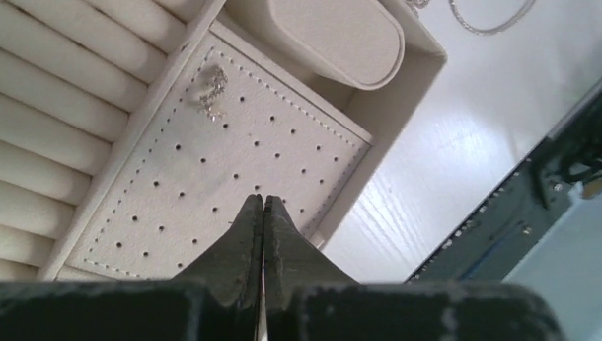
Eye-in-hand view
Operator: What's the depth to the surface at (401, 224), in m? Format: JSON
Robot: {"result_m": 0.367}
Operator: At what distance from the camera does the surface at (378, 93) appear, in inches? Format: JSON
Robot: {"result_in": 8.3}
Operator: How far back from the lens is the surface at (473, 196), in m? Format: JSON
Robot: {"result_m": 0.405}
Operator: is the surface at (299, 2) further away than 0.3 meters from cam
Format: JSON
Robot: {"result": false}
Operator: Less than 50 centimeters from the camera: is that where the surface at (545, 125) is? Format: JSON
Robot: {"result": true}
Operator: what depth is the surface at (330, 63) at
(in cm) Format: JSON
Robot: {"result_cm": 16.7}
